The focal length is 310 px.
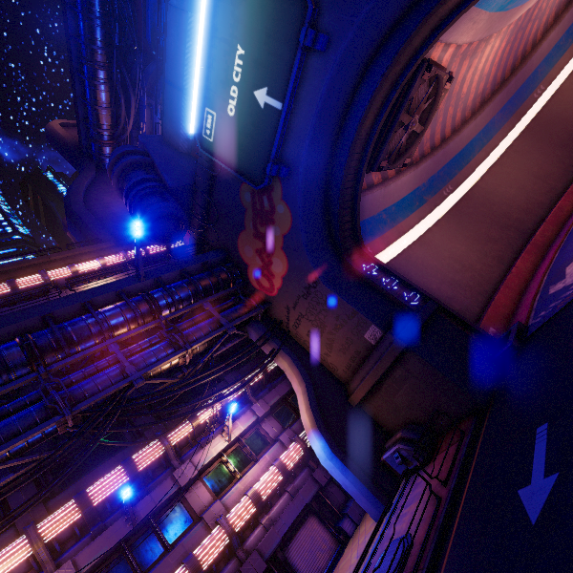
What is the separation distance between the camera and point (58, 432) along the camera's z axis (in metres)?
11.5

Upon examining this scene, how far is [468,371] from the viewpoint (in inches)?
511

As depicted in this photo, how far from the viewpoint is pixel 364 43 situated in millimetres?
11799

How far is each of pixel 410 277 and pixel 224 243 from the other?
39.6 ft

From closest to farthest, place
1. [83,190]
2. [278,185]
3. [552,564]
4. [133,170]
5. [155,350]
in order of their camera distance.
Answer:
[552,564] → [155,350] → [278,185] → [133,170] → [83,190]

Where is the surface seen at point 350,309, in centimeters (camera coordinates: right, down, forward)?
(317, 114, 1494)

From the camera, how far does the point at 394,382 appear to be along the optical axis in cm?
1415

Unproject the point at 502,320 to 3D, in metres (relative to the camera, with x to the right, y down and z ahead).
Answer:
(12.51, 1.96, 17.54)

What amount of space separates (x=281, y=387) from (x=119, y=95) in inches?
1432

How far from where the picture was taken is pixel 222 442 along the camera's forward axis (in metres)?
15.8

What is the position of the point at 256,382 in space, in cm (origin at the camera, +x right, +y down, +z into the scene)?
(-184, 590, 1882)

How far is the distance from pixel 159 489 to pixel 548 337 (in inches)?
680

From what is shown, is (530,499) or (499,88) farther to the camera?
(499,88)

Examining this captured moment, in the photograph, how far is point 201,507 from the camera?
13915mm

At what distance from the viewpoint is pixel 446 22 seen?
498 inches

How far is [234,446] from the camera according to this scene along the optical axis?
53.7 feet

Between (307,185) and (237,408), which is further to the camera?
(237,408)

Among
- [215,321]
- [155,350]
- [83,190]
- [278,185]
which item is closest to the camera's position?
[155,350]

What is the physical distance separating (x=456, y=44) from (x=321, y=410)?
20.3 m

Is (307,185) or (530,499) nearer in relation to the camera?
(530,499)

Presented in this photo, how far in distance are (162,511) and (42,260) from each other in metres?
20.8

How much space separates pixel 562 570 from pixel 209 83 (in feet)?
64.2

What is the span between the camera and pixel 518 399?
10.1 meters
